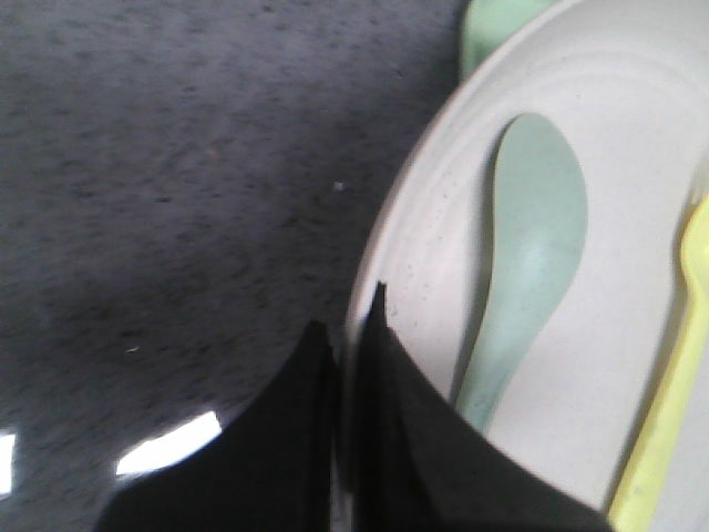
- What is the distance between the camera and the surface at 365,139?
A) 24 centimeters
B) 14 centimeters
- A
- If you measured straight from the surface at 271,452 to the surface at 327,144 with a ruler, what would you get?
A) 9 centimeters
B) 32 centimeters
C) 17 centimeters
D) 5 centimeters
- C
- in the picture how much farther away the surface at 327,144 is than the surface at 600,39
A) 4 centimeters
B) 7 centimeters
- B
